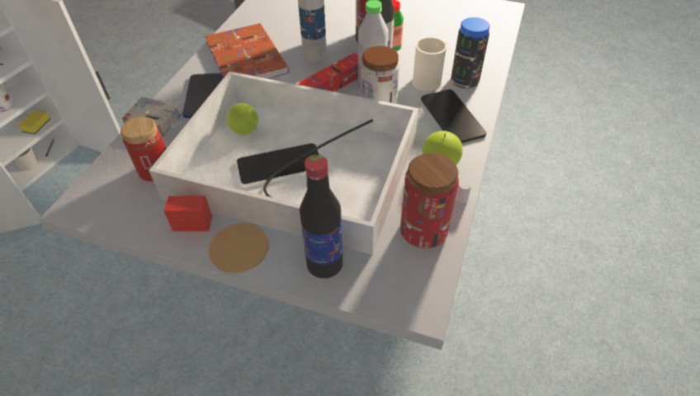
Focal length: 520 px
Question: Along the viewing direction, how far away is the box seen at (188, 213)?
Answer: 0.86 m

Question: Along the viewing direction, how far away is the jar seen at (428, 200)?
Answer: 0.77 m

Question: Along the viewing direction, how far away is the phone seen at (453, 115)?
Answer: 1.07 m

